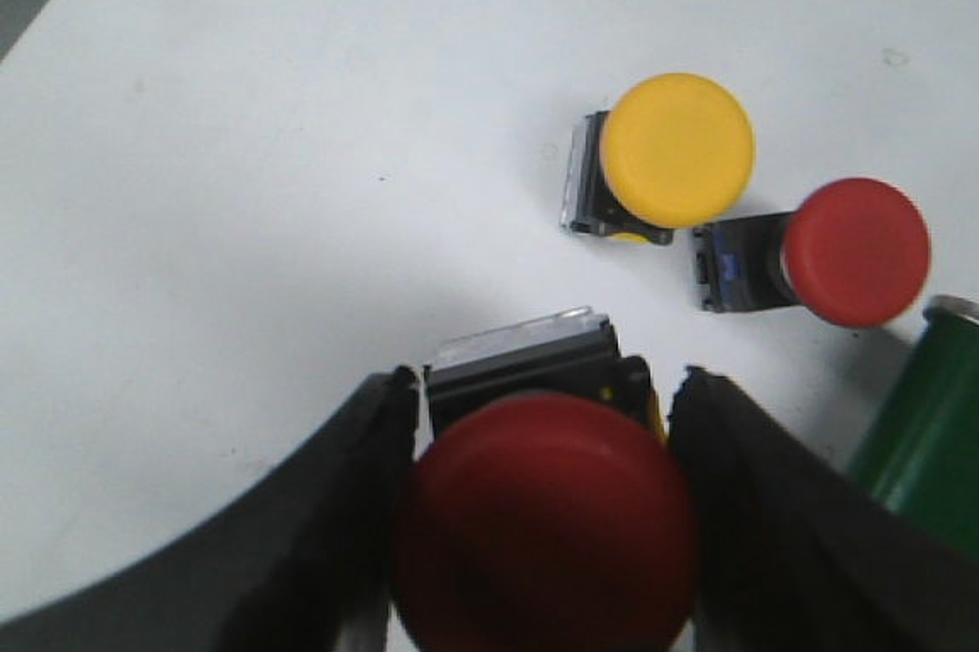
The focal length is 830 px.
Prompt: If the red button at (857,247) were nudged slightly to the left from the camera's view, would the red button at (857,247) and the yellow button at (678,148) end up closer together or further apart?
Response: closer together

Prompt: In the camera image, which one lacks the other on its left side: the yellow button at (678,148) or the red button at (857,247)?
Response: the yellow button

